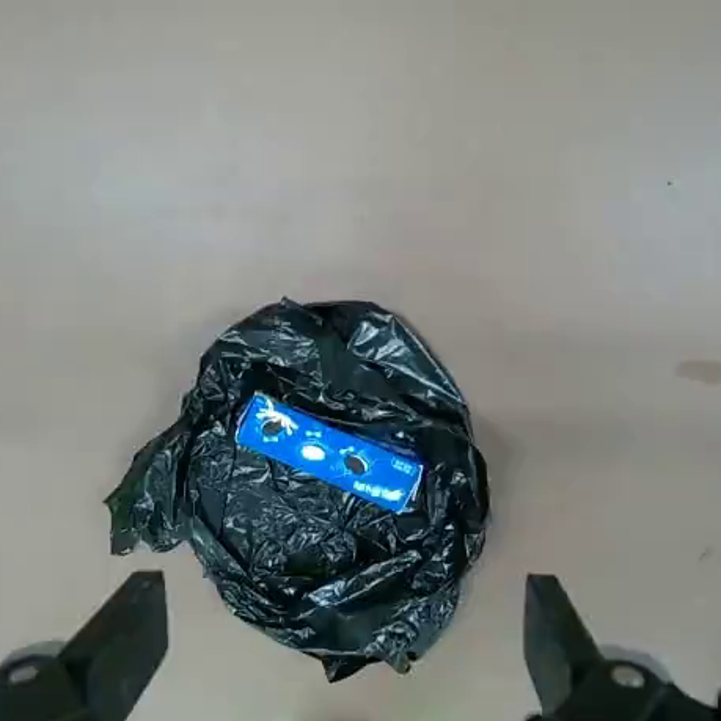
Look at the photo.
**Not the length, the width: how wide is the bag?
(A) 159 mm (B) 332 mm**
B

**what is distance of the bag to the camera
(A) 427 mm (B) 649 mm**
B

